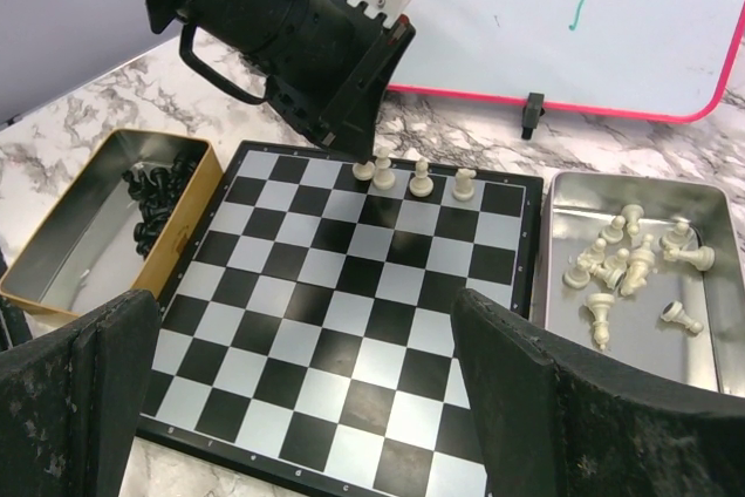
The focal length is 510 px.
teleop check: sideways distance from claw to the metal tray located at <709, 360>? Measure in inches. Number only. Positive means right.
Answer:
10.4
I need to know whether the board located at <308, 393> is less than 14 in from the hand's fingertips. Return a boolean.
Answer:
true
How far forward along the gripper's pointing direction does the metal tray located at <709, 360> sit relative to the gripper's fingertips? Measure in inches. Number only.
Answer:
2.7
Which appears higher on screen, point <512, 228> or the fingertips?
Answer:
point <512, 228>
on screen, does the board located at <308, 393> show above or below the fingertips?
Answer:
below
